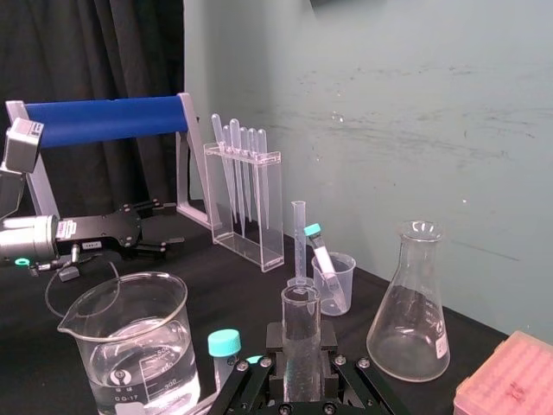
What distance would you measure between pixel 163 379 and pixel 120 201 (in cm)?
95.6

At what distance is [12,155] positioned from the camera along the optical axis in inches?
13.00

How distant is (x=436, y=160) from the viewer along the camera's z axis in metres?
0.689

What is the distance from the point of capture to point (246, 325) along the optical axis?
43.7 cm

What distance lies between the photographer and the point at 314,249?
448 millimetres

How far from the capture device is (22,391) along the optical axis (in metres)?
0.352

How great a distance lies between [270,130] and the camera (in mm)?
1095

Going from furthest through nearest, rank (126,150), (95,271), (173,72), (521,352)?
(173,72), (126,150), (95,271), (521,352)

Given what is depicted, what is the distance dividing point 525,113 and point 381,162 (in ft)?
0.976

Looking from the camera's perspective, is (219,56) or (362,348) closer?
(362,348)

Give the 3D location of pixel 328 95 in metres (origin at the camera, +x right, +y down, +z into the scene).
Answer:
(0.125, -0.301, 0.870)

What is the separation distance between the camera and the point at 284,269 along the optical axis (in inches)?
22.24

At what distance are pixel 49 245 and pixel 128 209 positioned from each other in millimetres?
104

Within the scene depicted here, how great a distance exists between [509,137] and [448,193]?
0.490 feet

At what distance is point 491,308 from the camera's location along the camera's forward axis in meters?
0.678

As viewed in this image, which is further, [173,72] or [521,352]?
[173,72]

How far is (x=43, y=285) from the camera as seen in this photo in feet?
1.787

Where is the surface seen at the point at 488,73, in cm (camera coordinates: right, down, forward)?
(35.9, -23.9, 57.9)

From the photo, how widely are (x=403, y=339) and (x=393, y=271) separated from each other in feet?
1.745

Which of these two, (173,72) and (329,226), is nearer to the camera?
(329,226)

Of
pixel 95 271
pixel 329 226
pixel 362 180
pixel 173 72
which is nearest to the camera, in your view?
pixel 95 271

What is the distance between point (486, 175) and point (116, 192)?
103.5cm

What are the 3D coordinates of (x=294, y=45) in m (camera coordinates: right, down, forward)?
(0.039, -0.455, 0.920)
